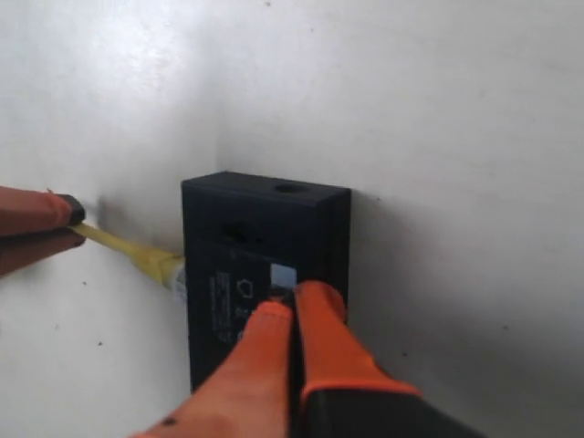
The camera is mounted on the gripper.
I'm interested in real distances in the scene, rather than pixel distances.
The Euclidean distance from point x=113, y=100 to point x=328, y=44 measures 4 inches.
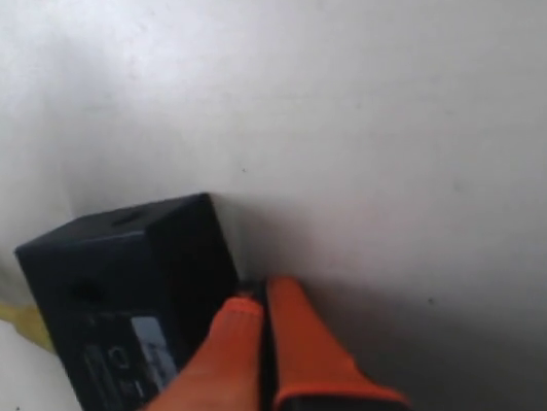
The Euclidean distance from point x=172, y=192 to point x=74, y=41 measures 2 inches.
